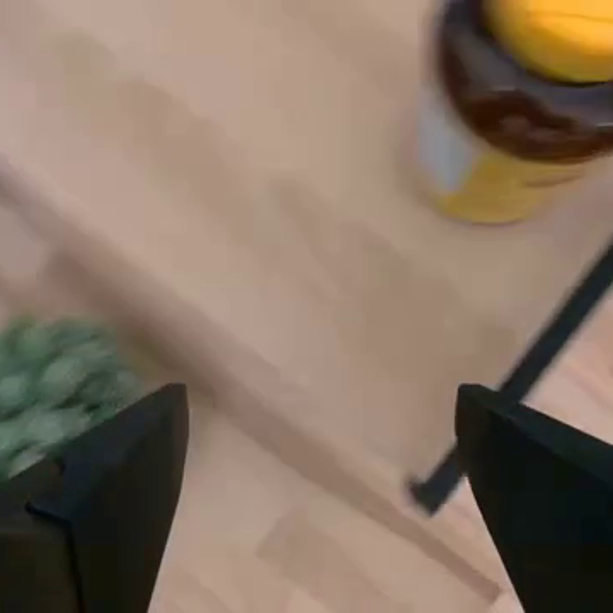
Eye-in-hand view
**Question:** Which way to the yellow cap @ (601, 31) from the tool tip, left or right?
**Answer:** Right.

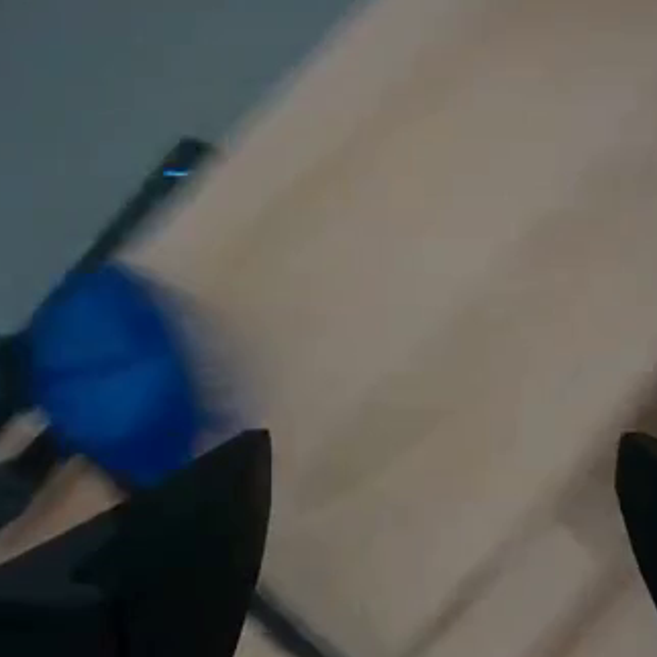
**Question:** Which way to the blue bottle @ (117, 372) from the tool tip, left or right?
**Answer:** Left.

